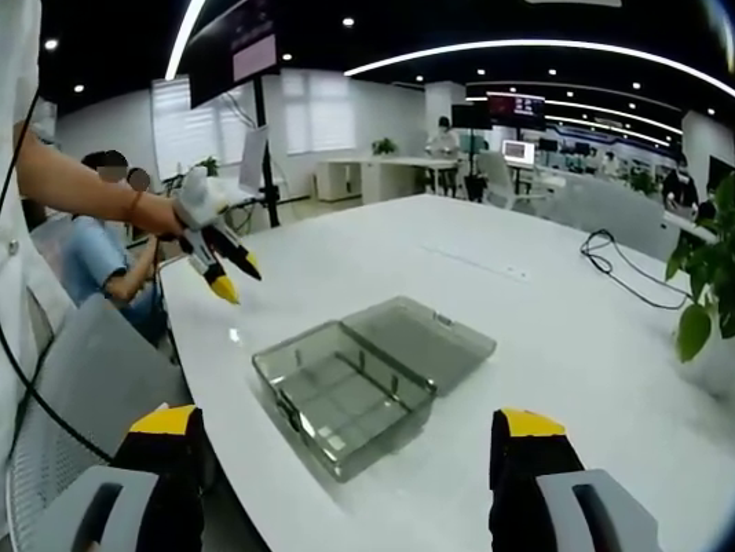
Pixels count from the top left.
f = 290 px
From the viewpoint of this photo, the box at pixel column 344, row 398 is 29.0 cm away.
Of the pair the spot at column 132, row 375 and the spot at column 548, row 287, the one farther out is the spot at column 548, row 287.
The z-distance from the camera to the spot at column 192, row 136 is 379.7 cm.
